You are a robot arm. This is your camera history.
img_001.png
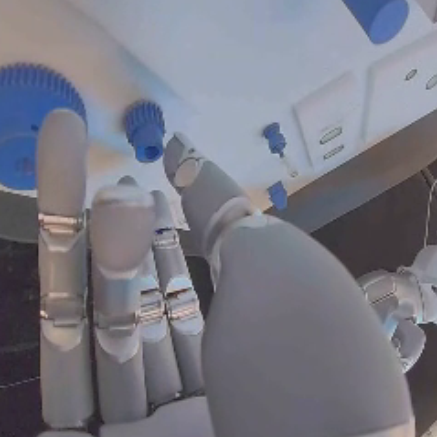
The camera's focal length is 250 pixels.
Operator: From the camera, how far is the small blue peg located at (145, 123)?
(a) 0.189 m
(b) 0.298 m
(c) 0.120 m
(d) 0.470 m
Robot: c
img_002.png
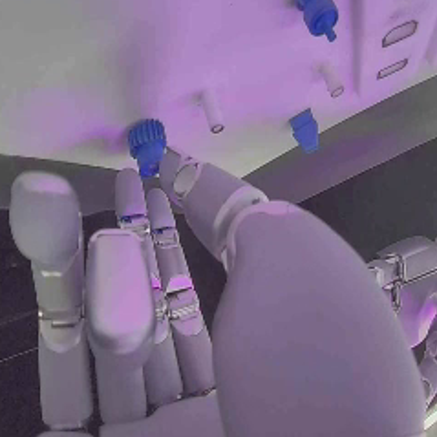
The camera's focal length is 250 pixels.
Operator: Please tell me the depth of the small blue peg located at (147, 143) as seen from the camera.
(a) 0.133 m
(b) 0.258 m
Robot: a
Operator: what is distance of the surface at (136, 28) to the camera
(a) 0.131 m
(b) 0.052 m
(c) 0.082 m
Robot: c
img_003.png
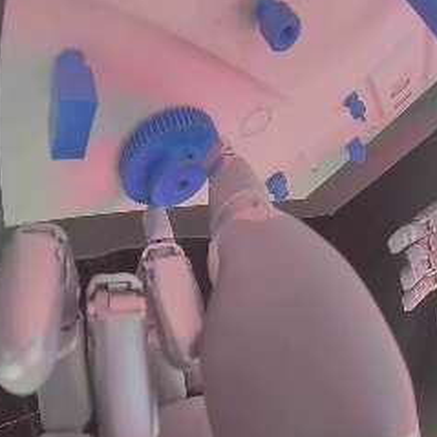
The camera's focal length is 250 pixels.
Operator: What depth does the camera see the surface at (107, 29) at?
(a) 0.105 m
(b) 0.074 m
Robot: b
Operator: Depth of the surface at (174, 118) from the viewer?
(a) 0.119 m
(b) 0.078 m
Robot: a
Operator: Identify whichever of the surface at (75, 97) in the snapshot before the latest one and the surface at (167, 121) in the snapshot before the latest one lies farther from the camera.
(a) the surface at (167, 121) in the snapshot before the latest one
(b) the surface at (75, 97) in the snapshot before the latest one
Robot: a
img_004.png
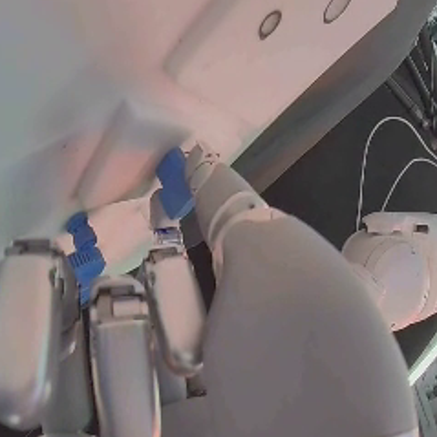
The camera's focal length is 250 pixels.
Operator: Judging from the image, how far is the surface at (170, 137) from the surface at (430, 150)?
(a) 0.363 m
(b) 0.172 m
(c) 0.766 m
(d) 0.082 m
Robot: c
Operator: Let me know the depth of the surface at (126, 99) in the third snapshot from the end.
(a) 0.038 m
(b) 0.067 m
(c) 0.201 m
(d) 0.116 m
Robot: d
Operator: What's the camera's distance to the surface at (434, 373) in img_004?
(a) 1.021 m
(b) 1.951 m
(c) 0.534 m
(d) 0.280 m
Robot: b
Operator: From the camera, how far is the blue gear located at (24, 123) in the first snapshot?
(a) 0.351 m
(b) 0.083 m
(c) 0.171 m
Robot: b
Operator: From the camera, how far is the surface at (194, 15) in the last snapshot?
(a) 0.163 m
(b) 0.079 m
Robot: b
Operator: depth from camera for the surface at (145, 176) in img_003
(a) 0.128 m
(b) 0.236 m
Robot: a
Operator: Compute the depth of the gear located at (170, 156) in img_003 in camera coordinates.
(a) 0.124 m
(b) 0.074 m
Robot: a
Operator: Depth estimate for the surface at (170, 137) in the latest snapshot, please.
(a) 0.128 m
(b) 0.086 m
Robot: a
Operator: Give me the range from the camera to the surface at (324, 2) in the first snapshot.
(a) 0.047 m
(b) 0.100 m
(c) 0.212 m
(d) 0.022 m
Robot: b
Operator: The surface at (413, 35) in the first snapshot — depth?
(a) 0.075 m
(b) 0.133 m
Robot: b
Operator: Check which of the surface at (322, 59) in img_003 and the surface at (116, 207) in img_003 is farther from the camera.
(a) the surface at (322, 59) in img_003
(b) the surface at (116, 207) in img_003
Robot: b
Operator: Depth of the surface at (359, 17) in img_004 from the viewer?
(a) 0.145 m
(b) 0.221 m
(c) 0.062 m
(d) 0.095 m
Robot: a
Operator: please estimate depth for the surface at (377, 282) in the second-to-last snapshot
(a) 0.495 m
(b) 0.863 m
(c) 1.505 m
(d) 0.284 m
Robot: b
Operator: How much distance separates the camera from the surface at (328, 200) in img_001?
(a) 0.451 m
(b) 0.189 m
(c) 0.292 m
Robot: a
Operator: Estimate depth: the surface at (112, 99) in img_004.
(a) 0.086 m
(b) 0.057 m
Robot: a
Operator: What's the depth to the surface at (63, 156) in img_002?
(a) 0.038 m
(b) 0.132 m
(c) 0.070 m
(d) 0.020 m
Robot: b
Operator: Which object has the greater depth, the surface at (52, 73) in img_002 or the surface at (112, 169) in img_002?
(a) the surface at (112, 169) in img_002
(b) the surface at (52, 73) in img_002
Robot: a
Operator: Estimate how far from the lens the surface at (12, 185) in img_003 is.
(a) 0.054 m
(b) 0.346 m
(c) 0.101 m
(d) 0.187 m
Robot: c
